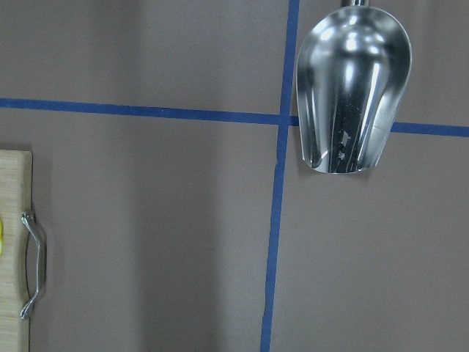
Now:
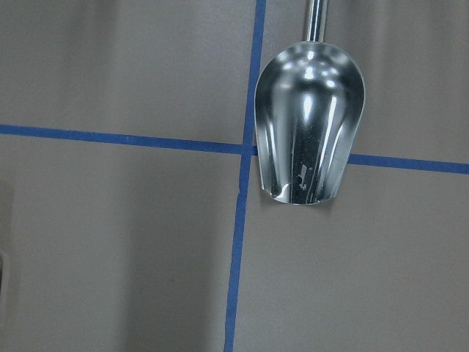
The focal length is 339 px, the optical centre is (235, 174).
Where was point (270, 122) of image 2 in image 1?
[310, 92]
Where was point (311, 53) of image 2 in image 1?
[354, 17]
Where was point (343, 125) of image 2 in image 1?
[386, 93]
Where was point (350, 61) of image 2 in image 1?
[397, 25]
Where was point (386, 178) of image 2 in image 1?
[425, 145]
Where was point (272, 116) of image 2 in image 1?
[313, 85]
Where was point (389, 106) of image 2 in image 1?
[430, 71]
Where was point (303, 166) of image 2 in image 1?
[345, 133]
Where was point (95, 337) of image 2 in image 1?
[140, 304]
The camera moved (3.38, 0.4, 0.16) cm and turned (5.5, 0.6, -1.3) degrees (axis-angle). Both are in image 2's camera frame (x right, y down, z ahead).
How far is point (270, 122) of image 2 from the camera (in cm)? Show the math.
Match in image 1: (310, 92)
Lens distortion: small
With the camera's turn undone = (310, 92) rotated by (-5.5, -0.6, 1.3) degrees = (306, 128)
Parallax in x = 306 − 270 = 36 px
Pixels from centre = 306 − 235 = 71 px
Depth = (focal length × move right − pixels from centre × move ahead) ÷ parallax = (339 × 3.38 − 71 × 0.16) ÷ 36 = (1145.82 − 11.36) ÷ 36 = 1134.46 ÷ 36 = 31.5 cm
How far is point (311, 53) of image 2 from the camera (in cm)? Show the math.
Match in image 1: (354, 17)
Lens distortion: small
With the camera's turn undone = (354, 17) rotated by (-5.5, -0.6, 1.3) degrees = (349, 58)
Parallax in x = 349 − 311 = 38 px
Pixels from centre = 349 − 235 = 114 px
Depth = (focal length × move right − pixels from centre × move ahead) ÷ parallax = (339 × 3.38 − 114 × 0.16) ÷ 38 = (1145.82 − 18.24) ÷ 38 = 1127.58 ÷ 38 = 29.7 cm
